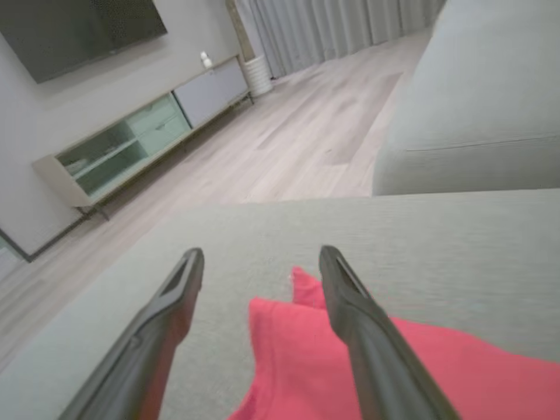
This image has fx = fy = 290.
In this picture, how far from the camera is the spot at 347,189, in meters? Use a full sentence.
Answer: In camera coordinates, the spot at 347,189 has a depth of 1.09 m.
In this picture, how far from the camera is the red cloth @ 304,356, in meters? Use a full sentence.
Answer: In camera coordinates, the red cloth @ 304,356 has a depth of 0.14 m.
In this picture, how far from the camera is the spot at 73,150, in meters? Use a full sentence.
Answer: In camera coordinates, the spot at 73,150 has a depth of 1.91 m.
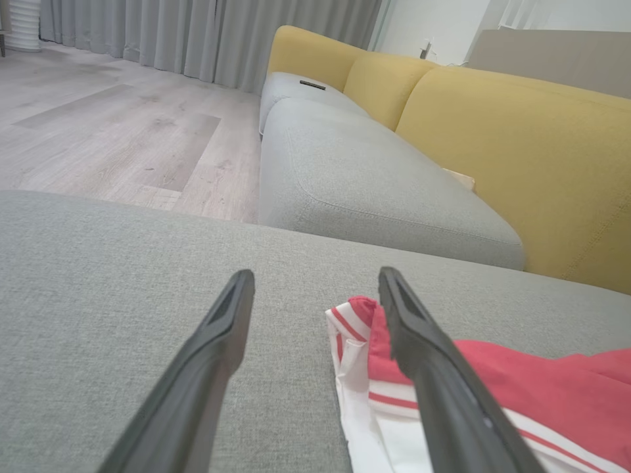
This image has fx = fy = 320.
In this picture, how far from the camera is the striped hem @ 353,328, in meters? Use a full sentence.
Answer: In camera coordinates, the striped hem @ 353,328 has a depth of 0.19 m.
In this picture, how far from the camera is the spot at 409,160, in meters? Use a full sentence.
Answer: In camera coordinates, the spot at 409,160 has a depth of 0.91 m.
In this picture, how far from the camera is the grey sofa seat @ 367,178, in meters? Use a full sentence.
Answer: In camera coordinates, the grey sofa seat @ 367,178 has a depth of 0.67 m.
